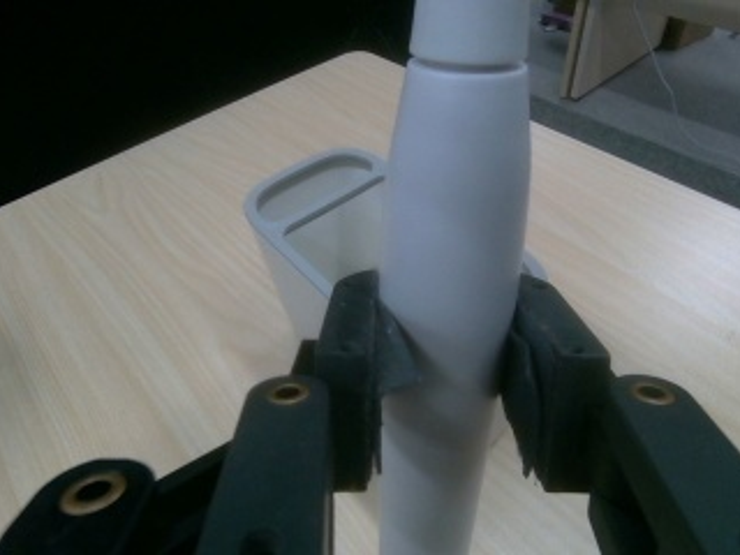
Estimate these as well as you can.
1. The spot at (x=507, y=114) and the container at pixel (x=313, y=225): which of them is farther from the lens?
the container at pixel (x=313, y=225)
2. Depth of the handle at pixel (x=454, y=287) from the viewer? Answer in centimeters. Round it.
~8 centimeters
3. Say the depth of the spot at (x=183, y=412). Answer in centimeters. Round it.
~30 centimeters
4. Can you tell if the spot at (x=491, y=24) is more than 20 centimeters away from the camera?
no
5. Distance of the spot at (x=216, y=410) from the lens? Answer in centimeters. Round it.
~30 centimeters
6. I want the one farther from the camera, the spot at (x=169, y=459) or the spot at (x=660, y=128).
the spot at (x=660, y=128)
